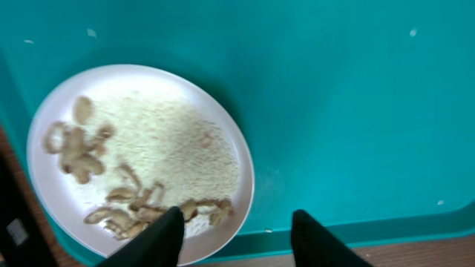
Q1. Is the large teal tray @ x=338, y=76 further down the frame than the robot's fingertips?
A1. No

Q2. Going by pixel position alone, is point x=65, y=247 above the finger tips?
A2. No

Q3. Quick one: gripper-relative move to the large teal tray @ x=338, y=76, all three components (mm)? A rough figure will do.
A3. Right 81 mm, up 29 mm and forward 121 mm

